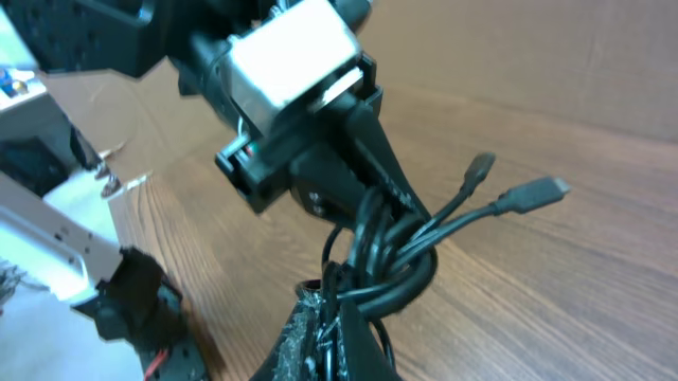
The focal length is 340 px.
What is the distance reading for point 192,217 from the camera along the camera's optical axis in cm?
72.5

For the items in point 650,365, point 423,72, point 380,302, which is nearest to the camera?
point 380,302

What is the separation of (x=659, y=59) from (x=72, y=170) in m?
3.849

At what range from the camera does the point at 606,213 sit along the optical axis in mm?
477

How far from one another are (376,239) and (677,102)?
0.641m

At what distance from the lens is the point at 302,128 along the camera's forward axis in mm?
169

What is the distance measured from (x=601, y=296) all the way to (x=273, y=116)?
1.490 feet

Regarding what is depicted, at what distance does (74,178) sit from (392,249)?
3.512 meters

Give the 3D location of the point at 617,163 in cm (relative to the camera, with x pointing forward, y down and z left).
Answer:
(54.2, -4.0, -44.8)

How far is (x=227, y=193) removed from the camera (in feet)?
2.501

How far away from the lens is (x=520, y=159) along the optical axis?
0.607 meters

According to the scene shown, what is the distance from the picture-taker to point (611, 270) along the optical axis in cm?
41.5

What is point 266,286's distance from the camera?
533 millimetres

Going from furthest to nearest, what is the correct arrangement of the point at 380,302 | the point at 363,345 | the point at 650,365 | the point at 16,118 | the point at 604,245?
the point at 16,118 > the point at 604,245 > the point at 650,365 > the point at 380,302 > the point at 363,345

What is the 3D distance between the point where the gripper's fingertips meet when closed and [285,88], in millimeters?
71

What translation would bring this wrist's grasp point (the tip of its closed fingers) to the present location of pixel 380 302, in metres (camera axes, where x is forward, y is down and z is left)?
(0.032, 0.007, -0.017)

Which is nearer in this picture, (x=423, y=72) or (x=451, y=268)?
(x=451, y=268)

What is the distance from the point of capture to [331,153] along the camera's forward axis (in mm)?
167

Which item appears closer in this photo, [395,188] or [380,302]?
[380,302]

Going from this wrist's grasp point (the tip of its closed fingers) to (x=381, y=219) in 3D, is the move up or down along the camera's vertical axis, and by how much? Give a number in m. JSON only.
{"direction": "up", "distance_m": 0.021}

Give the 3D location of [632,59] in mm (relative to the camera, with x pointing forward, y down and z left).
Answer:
(532, -202, -464)

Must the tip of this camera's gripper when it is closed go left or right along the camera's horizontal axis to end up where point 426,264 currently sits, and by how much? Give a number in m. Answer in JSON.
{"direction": "right", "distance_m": 0.038}

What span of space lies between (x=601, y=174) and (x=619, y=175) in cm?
2.3

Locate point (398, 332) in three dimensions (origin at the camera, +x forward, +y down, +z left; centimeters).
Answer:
(42.4, 17.9, -7.8)

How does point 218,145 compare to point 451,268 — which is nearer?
point 451,268

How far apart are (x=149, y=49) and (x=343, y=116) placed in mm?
126

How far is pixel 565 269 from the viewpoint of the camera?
0.431 metres
